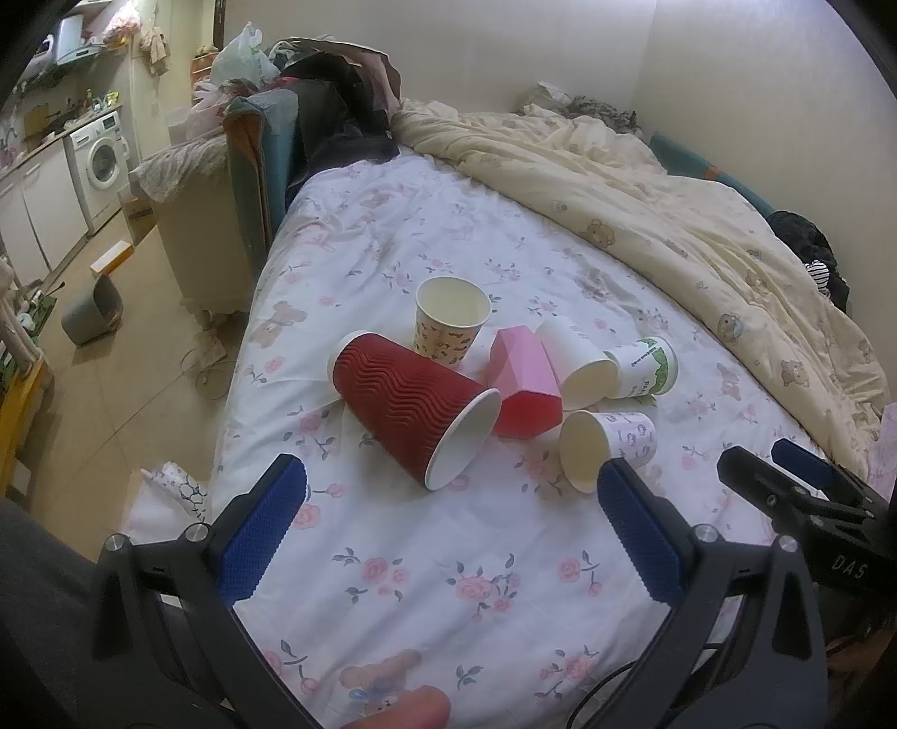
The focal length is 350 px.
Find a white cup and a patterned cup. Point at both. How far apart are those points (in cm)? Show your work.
White cup: at (593, 439), depth ≈ 25.2 cm
Patterned cup: at (453, 307), depth ≈ 30.0 cm
Gap across the image ≈ 15.5 cm
Depth gap = 30.0 − 25.2 = 4.8 cm
Total distance = √(gap across the image² + depth gap²) = √(15.5² + 4.8²) = 16.2 cm
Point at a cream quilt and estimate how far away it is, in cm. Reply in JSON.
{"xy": [693, 236], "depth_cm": 58.3}
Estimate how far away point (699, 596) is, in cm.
4.4
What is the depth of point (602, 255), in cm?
54.8
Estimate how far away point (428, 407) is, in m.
0.217
